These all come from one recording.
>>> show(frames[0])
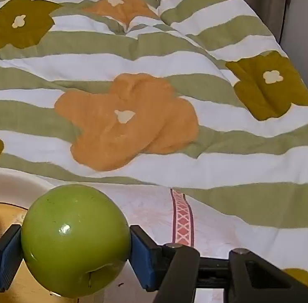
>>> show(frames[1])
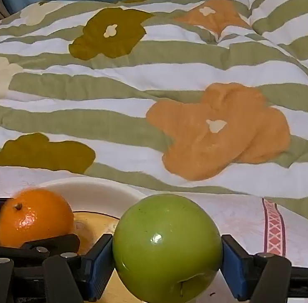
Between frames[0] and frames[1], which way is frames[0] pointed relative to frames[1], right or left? Right.
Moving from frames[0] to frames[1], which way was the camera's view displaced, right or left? Left.
